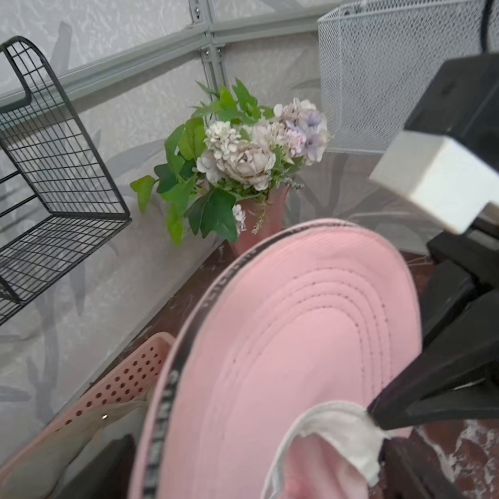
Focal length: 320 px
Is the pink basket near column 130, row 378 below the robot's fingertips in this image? No.
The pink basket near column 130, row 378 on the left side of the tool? Yes.
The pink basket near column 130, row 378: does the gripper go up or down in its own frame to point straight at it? down
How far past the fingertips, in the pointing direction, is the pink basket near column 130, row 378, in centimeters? 30.1
